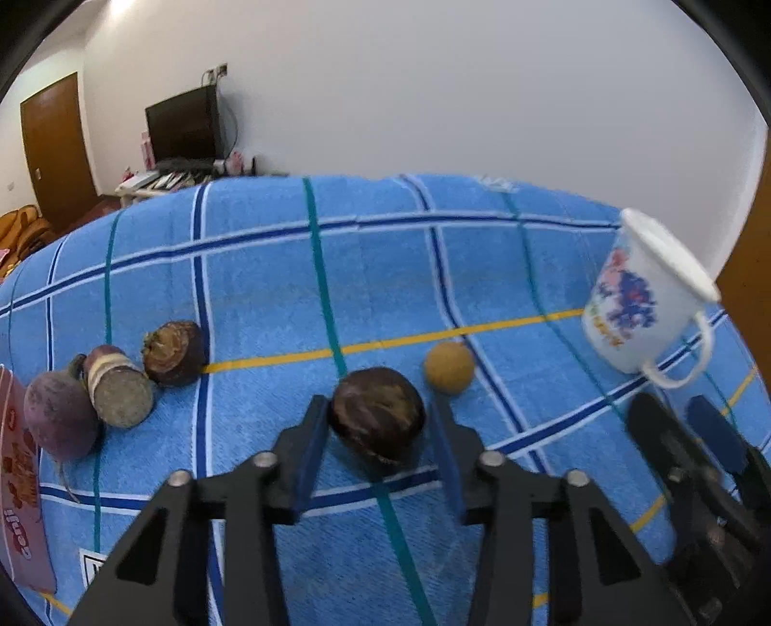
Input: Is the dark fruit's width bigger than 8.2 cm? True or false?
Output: false
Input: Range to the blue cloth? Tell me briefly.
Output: The distance from the camera to the blue cloth is 18.4 cm.
